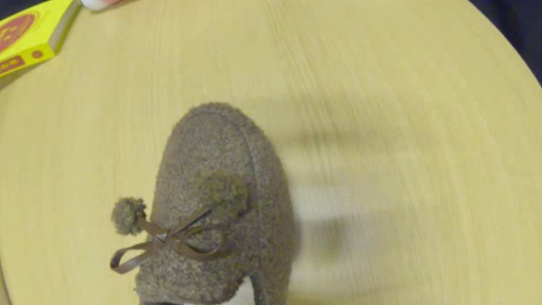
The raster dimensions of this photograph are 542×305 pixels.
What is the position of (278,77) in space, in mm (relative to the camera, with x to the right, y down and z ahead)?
(6, -78, 243)

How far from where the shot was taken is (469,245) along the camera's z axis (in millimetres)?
175

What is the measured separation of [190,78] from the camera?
9.75 inches

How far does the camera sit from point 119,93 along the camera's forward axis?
0.809ft

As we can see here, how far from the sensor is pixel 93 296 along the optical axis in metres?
0.164

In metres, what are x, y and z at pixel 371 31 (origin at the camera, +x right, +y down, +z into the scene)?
(0.107, -0.159, 0.269)

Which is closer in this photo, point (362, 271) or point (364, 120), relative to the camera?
point (362, 271)

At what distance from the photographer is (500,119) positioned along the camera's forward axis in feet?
0.740

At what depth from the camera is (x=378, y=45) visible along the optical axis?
260mm

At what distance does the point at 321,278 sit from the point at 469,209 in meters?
0.145

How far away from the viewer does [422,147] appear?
0.212 metres

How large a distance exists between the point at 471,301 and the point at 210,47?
36.4cm

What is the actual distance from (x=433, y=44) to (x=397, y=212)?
23.5 centimetres

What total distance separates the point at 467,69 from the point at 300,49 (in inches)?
7.69

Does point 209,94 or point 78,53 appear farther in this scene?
point 78,53

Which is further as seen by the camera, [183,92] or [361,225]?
[183,92]

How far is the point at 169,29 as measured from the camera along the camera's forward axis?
285 mm

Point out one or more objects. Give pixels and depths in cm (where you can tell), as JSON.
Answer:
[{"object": "fuzzy grey-brown slipper shoe", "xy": [220, 200]}, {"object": "round wooden table", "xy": [393, 140], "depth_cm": 21.5}, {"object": "yellow book", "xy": [8, 44]}]
